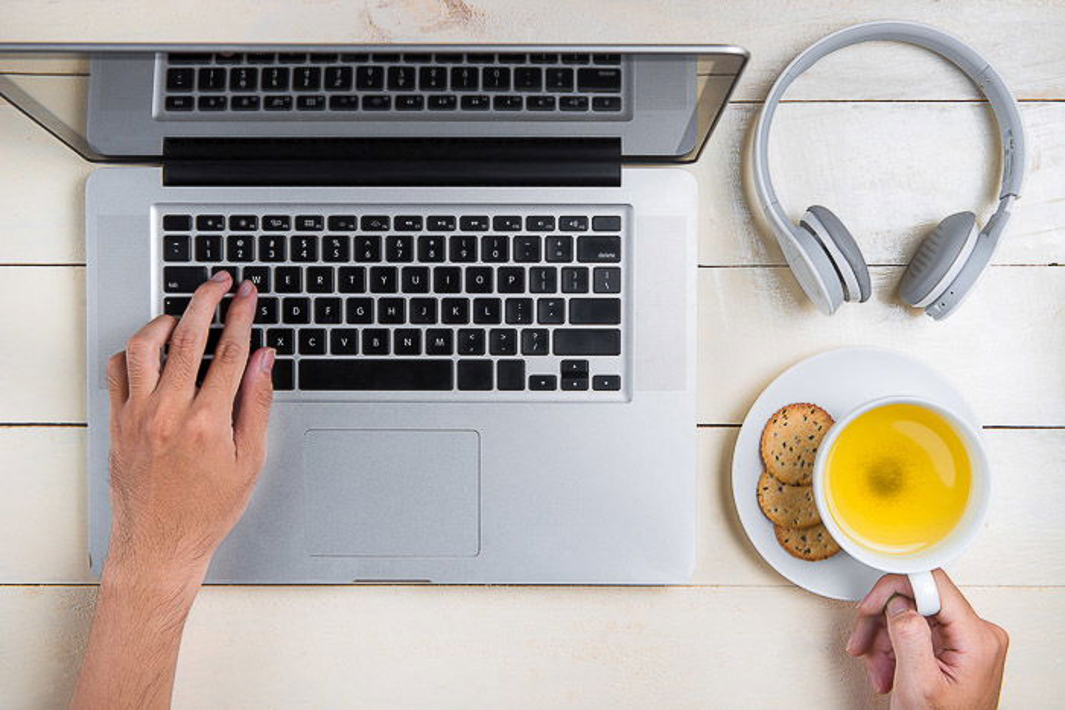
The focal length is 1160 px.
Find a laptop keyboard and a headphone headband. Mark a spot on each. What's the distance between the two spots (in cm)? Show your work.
Laptop keyboard: pixel (419, 292), depth ≈ 68.0 cm
Headphone headband: pixel (918, 40), depth ≈ 69.3 cm
Offset across the image ≈ 33.3 cm
Depth offset = 69.3 - 68.0 = 1.3 cm
Total distance = sqrt(offset across the image^2 + depth offset^2) = sqrt(33.3^2 + 1.3^2) = 33.3 cm
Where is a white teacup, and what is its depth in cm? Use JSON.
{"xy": [939, 549], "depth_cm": 65.9}
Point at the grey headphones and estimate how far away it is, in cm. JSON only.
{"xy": [945, 244], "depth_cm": 66.8}
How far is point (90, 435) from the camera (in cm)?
69.1
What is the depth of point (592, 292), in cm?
67.8
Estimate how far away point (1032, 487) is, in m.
0.710
